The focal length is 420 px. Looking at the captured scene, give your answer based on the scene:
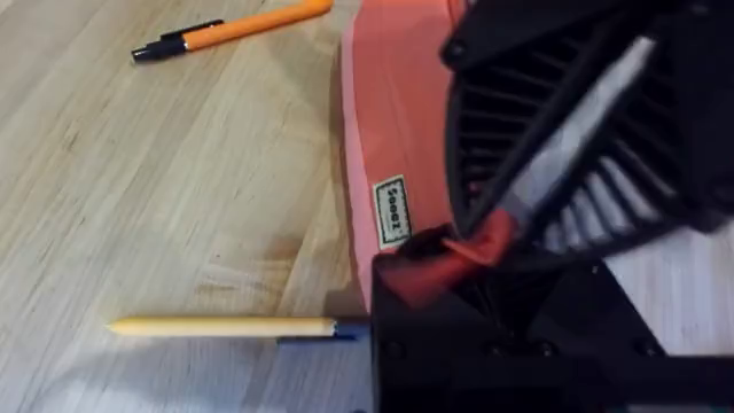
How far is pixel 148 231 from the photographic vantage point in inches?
9.28

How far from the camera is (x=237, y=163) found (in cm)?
26.2

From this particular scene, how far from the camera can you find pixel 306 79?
295mm

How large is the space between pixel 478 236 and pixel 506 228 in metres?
0.01

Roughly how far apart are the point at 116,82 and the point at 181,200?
9.2 centimetres

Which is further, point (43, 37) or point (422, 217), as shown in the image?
point (43, 37)

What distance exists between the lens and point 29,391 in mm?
198

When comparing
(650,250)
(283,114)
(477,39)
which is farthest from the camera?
(650,250)

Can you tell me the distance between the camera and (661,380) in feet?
0.34

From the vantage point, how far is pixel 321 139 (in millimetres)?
280

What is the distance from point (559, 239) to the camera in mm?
142

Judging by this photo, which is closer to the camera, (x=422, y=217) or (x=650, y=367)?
(x=650, y=367)

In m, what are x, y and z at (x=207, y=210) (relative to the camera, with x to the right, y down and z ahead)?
(-0.092, 0.000, 0.247)

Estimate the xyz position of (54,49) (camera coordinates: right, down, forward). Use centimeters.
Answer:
(-19.5, -10.2, 26.4)

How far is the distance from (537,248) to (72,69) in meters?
0.29

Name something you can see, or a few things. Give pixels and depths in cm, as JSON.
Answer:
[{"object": "bag", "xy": [396, 150], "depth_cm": 20.6}, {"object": "small white sewn-in label", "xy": [392, 215], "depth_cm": 21.2}]

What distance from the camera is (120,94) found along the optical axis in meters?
0.26

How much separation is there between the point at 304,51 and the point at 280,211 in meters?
0.13
